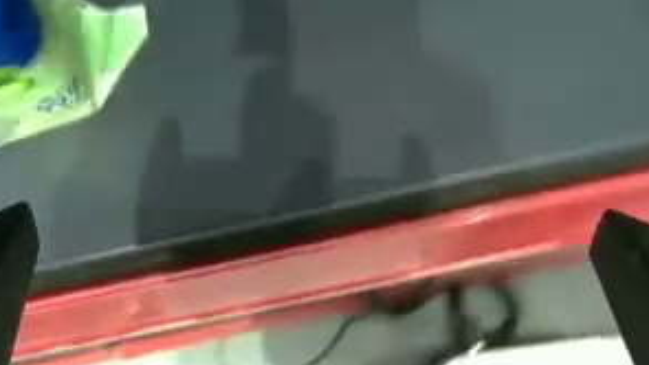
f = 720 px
* **distance from camera to the spot at pixel <23, 64>:** 7.3 in.
* **the spot at pixel <401, 163> z distance from camera:** 10.1 in.
* **distance camera to the spot at pixel <548, 196>:** 10.4 in.
* **the spot at pixel <295, 9> distance from viewpoint:** 10.4 in.
